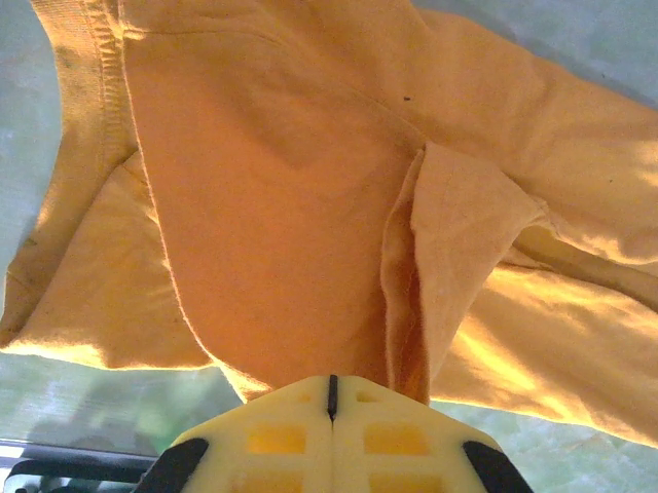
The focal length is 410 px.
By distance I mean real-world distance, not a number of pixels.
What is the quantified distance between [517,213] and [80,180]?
21.3 centimetres

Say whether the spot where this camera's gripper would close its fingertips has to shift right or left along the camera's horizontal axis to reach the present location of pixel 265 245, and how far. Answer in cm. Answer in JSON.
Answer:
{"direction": "left", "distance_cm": 2.9}

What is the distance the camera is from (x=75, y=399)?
0.783ft

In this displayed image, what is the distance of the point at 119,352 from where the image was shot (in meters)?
0.205

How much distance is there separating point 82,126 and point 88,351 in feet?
0.355

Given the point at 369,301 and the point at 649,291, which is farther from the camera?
the point at 649,291

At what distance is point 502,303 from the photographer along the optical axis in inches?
10.21

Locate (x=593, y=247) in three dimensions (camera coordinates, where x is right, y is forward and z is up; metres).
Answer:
(0.162, 0.246, 0.000)

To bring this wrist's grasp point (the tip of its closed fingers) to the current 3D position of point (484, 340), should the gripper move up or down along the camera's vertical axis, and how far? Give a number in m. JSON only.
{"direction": "down", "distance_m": 0.031}

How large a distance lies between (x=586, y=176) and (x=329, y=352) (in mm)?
182

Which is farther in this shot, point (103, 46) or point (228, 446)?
point (103, 46)

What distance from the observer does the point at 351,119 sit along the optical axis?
0.197 meters

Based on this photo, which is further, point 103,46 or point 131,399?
point 131,399

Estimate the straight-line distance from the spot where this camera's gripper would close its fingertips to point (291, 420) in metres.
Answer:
0.025

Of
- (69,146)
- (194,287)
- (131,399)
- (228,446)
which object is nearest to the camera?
(228,446)

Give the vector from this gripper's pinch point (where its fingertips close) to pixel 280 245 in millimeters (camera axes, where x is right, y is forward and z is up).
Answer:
(-23, 88, 30)

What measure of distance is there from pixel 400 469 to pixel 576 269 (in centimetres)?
25.0

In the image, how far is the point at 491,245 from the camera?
0.632 ft

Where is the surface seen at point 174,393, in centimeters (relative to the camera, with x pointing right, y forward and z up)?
(-9.6, 24.8, -9.1)

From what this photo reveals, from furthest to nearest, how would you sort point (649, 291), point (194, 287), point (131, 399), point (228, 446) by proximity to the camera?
point (649, 291)
point (131, 399)
point (194, 287)
point (228, 446)

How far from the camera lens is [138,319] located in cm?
20.7

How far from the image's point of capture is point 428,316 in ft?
0.559

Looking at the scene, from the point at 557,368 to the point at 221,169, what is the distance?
26.2 cm

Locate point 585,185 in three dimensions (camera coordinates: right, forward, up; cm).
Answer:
(15.1, 23.5, 3.6)

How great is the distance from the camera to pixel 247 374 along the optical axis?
0.159 metres

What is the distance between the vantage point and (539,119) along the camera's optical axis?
0.217m
